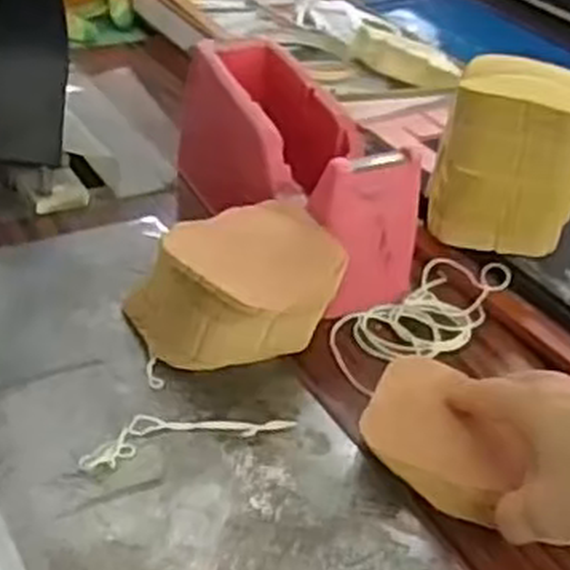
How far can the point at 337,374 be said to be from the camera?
0.509 metres

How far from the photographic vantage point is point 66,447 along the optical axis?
436 mm

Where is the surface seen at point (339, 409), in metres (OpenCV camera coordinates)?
(0.028, 0.066, 0.489)

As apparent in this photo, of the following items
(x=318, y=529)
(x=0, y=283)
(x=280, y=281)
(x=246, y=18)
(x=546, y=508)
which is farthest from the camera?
(x=246, y=18)

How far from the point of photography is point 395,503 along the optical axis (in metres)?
0.436

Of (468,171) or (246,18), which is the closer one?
(468,171)

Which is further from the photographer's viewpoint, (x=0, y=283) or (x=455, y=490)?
(x=0, y=283)

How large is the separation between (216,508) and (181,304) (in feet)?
0.380

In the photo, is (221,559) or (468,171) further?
(468,171)

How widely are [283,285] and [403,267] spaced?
0.107 m

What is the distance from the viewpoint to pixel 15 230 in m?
0.586

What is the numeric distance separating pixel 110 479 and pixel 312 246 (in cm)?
16.7

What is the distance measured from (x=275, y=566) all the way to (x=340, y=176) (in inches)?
8.44

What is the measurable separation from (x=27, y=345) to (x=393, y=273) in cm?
21.6

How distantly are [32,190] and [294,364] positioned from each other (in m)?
0.223

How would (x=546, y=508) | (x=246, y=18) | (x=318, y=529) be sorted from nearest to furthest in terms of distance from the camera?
1. (x=546, y=508)
2. (x=318, y=529)
3. (x=246, y=18)

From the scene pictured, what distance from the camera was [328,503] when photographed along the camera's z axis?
43.0cm

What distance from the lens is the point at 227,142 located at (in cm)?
60.3

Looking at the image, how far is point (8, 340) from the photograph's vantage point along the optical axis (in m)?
0.502

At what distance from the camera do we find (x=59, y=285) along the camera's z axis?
1.810 feet

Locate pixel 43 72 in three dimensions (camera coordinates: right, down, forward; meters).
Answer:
(-0.155, -0.136, 0.598)

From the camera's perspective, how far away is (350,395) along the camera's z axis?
0.500 m

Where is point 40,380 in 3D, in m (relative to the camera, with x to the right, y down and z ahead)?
(-0.128, 0.050, 0.474)
